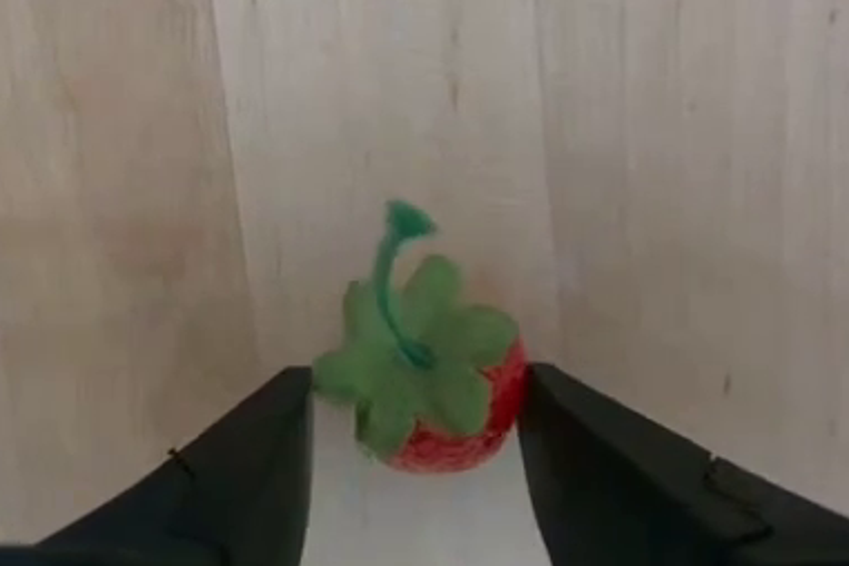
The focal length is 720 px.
- Judging by the image, how wide do you think the green leaf located at x=471, y=335 is (mm)? Format: JSON
- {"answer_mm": 12}
- distance from the small red strawberry located at x=426, y=368 to the green leaf located at x=471, y=335 (mm)? Format: JSON
- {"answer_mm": 8}
